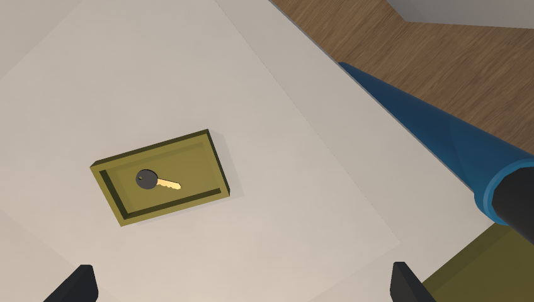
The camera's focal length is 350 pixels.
need to line up on pixel (x=307, y=285), how much each way
Options: right by 6.1 cm; up by 25.0 cm | left by 6.1 cm; down by 25.0 cm | left by 6.1 cm; up by 25.0 cm | right by 6.1 cm; down by 25.0 cm
Answer:
right by 6.1 cm; down by 25.0 cm
Going 14 cm along the direction the fingers point: short of pixel (x=307, y=285) still?
Options: No | Yes
Answer:
Yes
Forward distance along the approach axis, fingertips to the tray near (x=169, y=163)?
Options: 25.6 cm | 41.9 cm
Answer:
25.6 cm
